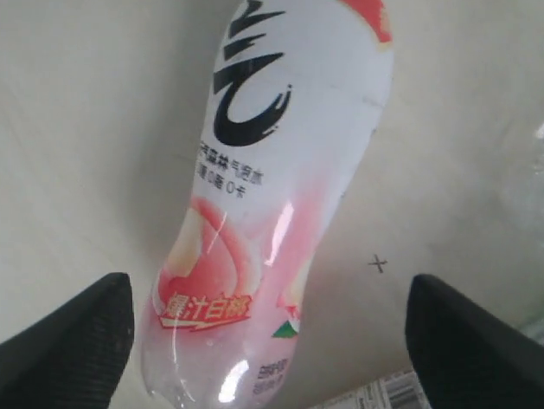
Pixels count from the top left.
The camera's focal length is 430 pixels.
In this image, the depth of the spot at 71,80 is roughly 212 millimeters.
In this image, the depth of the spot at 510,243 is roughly 207 millimeters.
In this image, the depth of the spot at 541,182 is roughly 200 millimeters.
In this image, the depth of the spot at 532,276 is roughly 208 millimeters.
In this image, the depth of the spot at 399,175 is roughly 206 millimeters.
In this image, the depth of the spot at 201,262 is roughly 160 millimeters.
